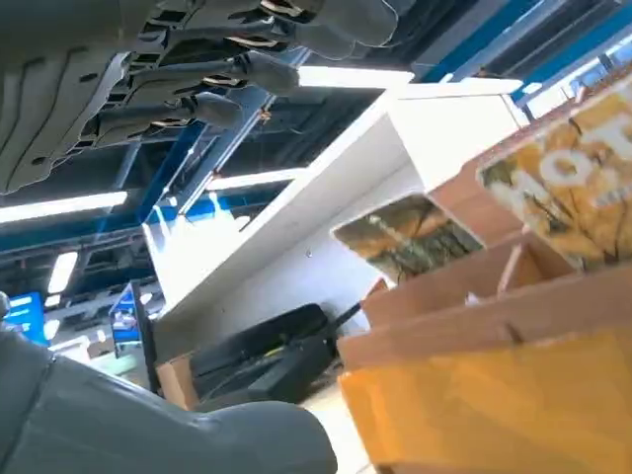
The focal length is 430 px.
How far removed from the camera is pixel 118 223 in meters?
4.258

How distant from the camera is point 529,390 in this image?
0.128 m

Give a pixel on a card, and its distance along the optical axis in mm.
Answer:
(618,188), 92 mm

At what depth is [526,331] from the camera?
0.125 m

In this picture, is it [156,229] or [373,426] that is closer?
[373,426]

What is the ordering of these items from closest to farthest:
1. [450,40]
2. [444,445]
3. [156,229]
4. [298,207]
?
1. [444,445]
2. [298,207]
3. [450,40]
4. [156,229]

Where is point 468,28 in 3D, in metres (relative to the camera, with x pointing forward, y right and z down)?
(3.129, 1.096, -1.509)

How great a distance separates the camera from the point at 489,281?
0.514ft

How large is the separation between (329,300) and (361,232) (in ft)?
1.860

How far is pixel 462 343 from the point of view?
144 mm

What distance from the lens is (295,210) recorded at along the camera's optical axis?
1.910 ft

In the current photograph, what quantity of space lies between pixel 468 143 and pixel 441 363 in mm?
306

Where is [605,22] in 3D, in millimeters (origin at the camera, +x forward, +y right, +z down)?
(3599, 2371, -1763)

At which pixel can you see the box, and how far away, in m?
(550, 396), 0.123 m

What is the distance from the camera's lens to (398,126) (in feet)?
1.219

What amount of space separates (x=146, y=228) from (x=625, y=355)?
450.3 cm

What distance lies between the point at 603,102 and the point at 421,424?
133 millimetres

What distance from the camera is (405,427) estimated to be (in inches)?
6.97

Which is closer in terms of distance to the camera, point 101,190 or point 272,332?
point 272,332
